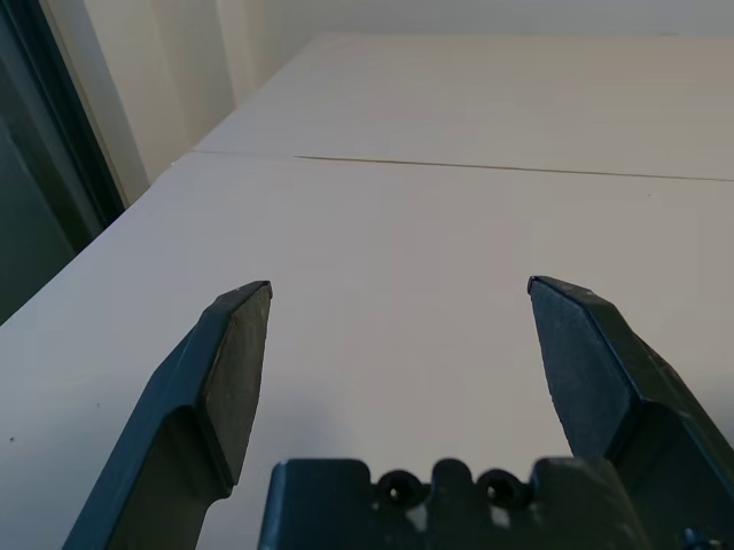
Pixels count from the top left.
Checking: how far is point [677, 433] from my camera right now? (in inches) 2.7 in.
Point [562, 303] further away than point [336, 525]? (yes/no) Yes.
Please identify which of point [694, 460] and point [234, 437] is nearest the camera. Point [694, 460].
depth of point [209, 478]
(in inches) 3.3 in.
In the actual world, point [562, 303] is how far from point [336, 525]? (in inches) 2.8 in.
